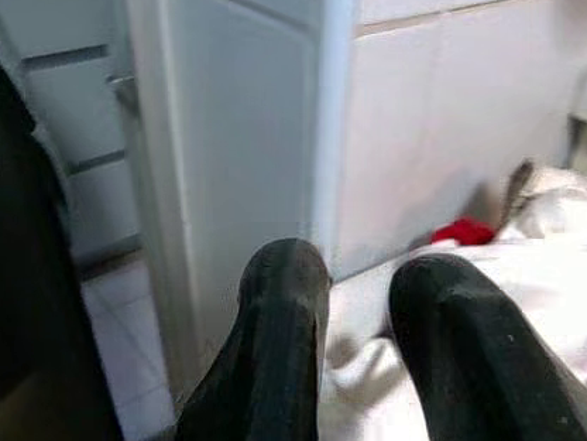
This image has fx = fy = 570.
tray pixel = Not in the image.
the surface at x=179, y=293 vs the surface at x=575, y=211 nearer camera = The surface at x=575, y=211.
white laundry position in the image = x=531, y=273
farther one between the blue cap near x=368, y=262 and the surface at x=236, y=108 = Not in this picture.
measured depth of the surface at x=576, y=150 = 39 cm.
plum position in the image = No plum visible.
